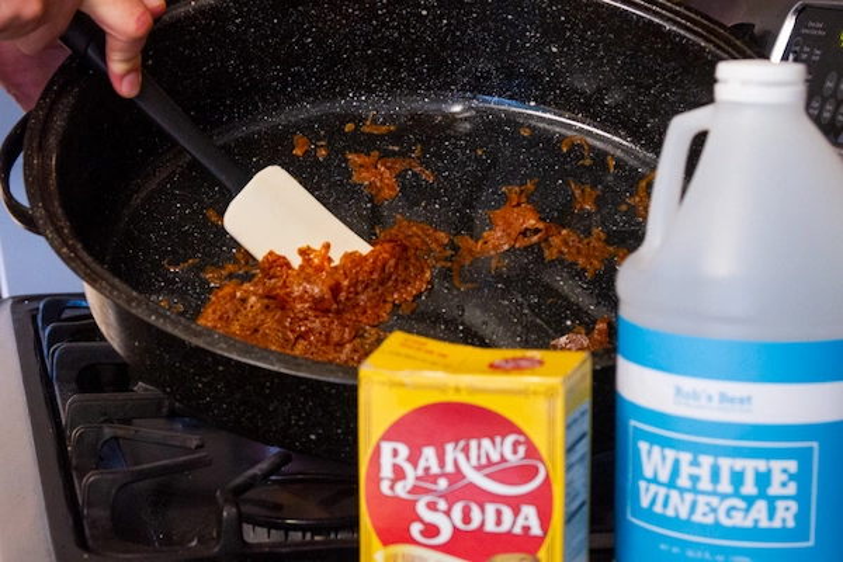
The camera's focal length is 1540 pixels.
The distance from the black spatula handle at (158, 106) to the spatula at (253, 195) is 8.3cm.
Measured from the camera, the black spatula handle at (158, 106) is 98.0cm away.
From the viewpoint of this photo, the white bottle cap at (760, 82) is 64.5cm away.
Looking through the camera, the spatula at (253, 195) is about 97.9cm away.
Comparing how far the surface at (673, 290) and the surface at (160, 219) are from the camera, the nearer is the surface at (673, 290).
